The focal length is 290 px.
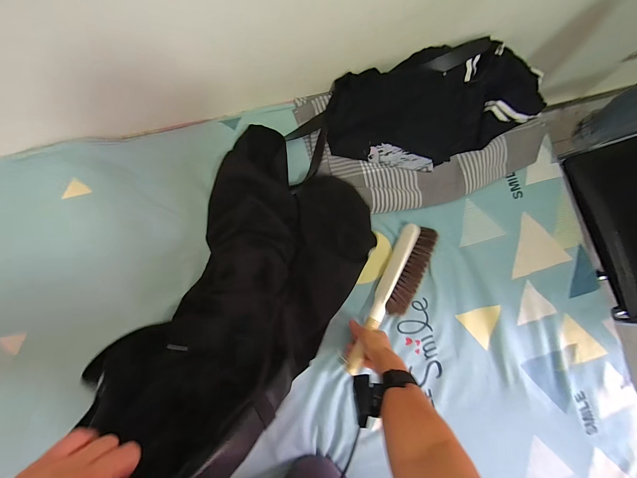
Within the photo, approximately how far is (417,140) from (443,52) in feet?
0.632

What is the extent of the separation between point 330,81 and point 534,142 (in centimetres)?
50.2

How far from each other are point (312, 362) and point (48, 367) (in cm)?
52.5

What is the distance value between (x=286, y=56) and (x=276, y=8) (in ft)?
0.265

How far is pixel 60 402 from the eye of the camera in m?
0.557

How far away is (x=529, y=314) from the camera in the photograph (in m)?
0.675

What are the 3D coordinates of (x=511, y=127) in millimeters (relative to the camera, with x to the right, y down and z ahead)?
(452, -260, 669)

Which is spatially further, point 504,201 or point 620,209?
point 620,209

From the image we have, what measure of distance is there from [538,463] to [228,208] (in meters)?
0.872

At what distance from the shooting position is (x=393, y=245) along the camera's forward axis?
65.5 centimetres

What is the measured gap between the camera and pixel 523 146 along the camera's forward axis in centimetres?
67.3

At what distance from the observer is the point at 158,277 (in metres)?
0.600

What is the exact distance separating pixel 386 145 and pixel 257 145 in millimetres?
278

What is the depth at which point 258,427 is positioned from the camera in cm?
30.1

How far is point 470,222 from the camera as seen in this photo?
67.8 centimetres

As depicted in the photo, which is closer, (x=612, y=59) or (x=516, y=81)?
(x=516, y=81)

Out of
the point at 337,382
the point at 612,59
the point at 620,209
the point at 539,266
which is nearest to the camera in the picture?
the point at 337,382

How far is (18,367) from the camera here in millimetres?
561

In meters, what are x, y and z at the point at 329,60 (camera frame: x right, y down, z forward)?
(0.023, -0.383, 0.616)

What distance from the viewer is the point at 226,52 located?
0.579 metres

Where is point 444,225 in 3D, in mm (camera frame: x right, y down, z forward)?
(294, -31, 668)

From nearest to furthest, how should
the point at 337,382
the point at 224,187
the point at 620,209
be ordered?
the point at 224,187 < the point at 337,382 < the point at 620,209
